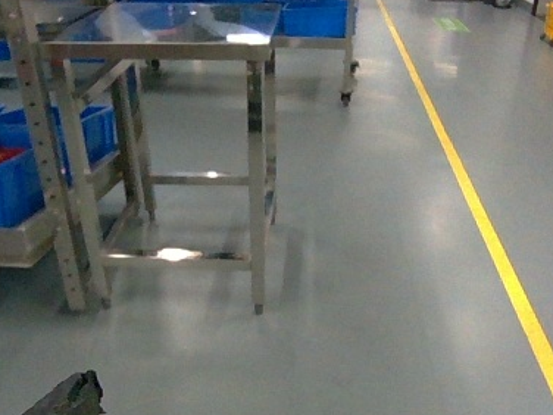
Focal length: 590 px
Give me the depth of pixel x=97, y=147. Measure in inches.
Around 84.9 in

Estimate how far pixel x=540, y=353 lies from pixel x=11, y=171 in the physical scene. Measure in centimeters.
Around 146.9 cm

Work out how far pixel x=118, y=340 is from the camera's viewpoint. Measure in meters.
Around 1.629 m

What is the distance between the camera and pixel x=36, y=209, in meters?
Around 1.615 m

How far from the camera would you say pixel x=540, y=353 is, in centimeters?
Around 157.9 cm

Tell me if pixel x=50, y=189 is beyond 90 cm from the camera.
Yes

